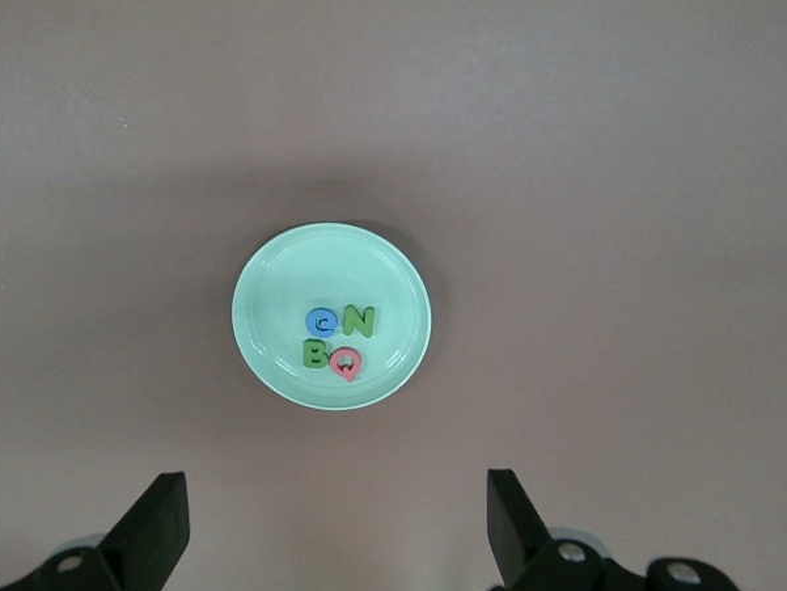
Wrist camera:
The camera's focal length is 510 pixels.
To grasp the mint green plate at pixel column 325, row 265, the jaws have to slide left.
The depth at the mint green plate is 51.0cm.
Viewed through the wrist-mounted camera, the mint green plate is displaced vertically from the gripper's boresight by 4.8cm up.
